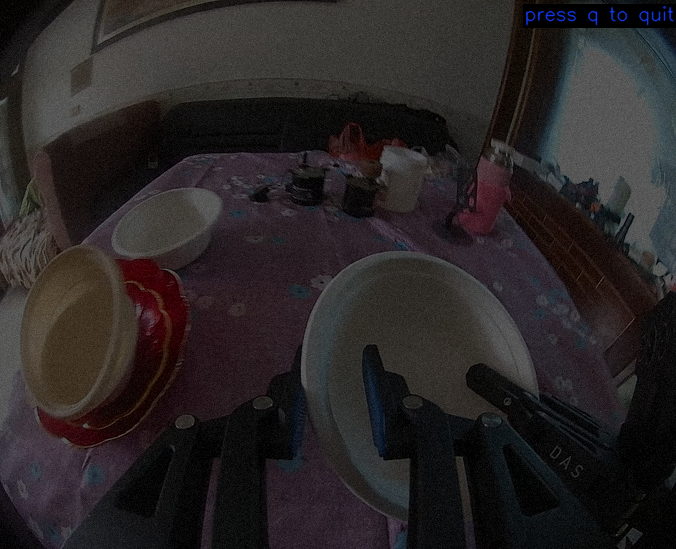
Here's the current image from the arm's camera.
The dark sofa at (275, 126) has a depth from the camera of 121.2 cm.
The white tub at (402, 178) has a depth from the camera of 40.8 cm.
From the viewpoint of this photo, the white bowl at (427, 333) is 15.6 cm away.
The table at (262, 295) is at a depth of 26.9 cm.
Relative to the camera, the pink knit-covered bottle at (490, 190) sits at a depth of 38.2 cm.
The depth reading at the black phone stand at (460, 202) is 38.8 cm.
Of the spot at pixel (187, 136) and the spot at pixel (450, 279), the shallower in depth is the spot at pixel (450, 279).
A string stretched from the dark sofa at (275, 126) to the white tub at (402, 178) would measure 115.4 cm.
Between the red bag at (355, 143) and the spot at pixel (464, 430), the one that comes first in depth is the spot at pixel (464, 430).
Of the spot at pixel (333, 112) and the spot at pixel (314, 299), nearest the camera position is the spot at pixel (314, 299).
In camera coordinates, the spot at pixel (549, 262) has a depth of 81.9 cm.
